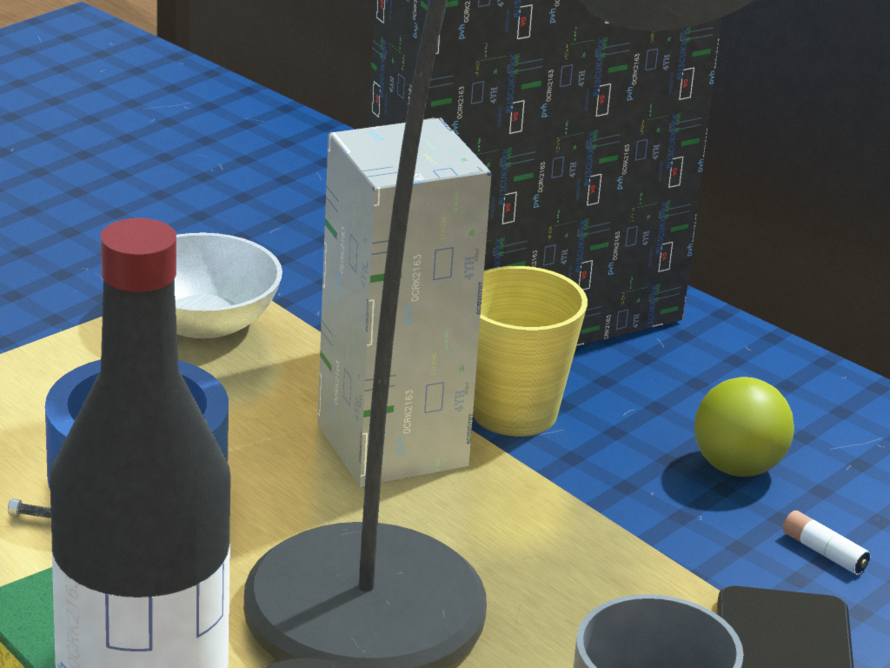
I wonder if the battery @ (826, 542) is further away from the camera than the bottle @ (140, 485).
Yes.
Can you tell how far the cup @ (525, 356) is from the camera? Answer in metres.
1.36 m.
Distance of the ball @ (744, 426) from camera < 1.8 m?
Yes.
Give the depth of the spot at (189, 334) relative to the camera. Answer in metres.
1.45 m.
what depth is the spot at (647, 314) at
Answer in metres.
1.50 m.
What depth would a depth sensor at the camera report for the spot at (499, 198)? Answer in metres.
1.39 m.
